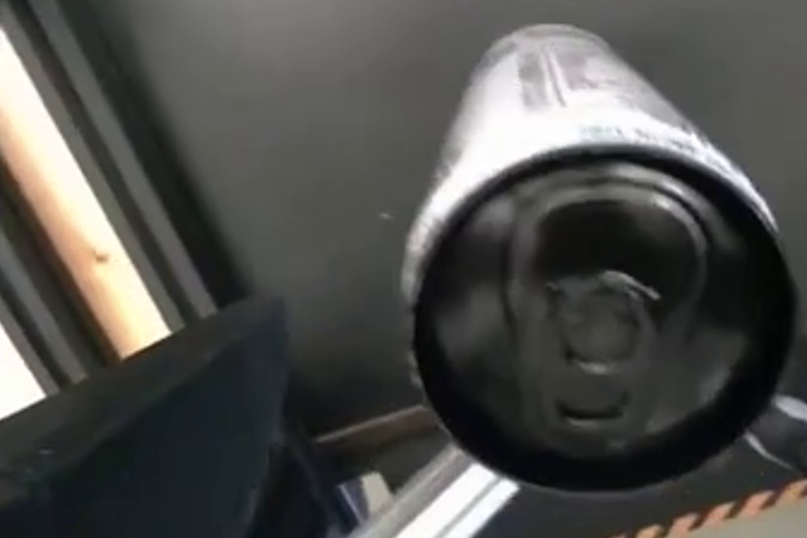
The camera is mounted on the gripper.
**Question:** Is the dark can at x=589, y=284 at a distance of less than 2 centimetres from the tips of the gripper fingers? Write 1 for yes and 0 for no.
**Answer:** 1

